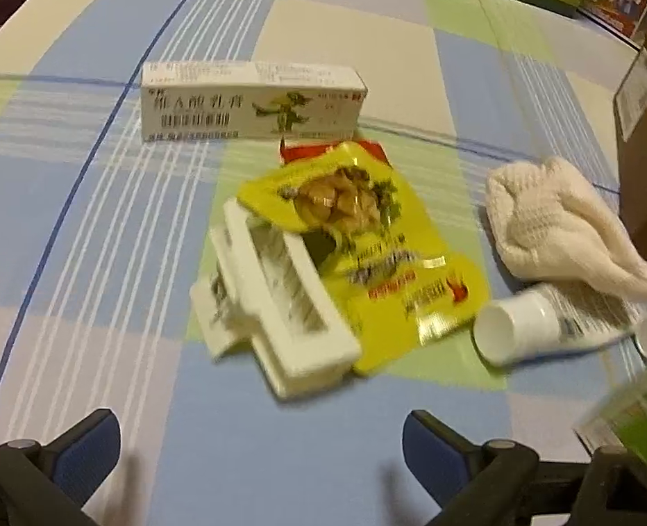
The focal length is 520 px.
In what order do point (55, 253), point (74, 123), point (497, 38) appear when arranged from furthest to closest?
1. point (497, 38)
2. point (74, 123)
3. point (55, 253)

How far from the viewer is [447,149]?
331 millimetres

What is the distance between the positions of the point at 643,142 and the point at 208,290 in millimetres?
337

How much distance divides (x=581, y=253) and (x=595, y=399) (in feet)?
0.25

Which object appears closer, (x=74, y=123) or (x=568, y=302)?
(x=568, y=302)

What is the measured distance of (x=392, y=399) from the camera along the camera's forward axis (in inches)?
8.33

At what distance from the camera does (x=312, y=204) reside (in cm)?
22.7

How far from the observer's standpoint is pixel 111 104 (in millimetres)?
290

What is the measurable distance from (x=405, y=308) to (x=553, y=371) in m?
0.09

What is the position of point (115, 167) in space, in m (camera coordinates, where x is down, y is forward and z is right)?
(-0.052, 0.260, -0.110)

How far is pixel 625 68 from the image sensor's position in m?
0.54

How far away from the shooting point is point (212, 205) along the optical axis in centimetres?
25.7

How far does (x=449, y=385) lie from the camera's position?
0.729 feet

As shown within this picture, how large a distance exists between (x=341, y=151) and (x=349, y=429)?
14.1cm

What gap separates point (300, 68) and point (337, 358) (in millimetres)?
179

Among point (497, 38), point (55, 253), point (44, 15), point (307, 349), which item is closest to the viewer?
point (307, 349)

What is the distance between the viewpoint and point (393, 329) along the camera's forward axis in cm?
22.4

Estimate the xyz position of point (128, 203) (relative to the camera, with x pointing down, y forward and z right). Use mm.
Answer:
(-31, 246, -97)

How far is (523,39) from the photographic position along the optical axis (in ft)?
1.60

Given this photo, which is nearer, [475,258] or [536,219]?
[536,219]

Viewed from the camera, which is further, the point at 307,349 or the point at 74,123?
the point at 74,123

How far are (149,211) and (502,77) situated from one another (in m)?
0.33

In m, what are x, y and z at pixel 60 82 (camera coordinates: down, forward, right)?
(-0.122, 0.295, -0.169)
